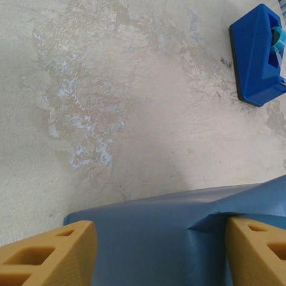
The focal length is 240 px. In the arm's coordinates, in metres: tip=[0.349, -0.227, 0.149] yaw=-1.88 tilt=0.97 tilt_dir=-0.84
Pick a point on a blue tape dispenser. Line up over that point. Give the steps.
Blue tape dispenser: at (261, 54)
Spot straight below the gripper: (102, 227)
Offset right in the image: about 0.254 m
Offset up in the image: about 0.260 m
Image right, in the arm's axes = (cos(yaw), sin(yaw)) = (cos(-1.88), sin(-1.88)) = (-0.304, -0.953)
Image up, in the arm's axes = (-sin(yaw), cos(yaw)) = (0.953, -0.304)
Move = offset right * image right + offset up * image up = 0.254 * (-0.304, -0.953) + 0.260 * (0.953, -0.304) = (0.171, -0.321) m
Target = tip + move = (0.349, -0.227) + (0.171, -0.321) = (0.520, -0.548) m
Length of the move = sqrt(0.171^2 + (-0.321)^2) = 0.364 m
Lined up before the move (within 0.02 m)? 0.364 >= 0.02, so no
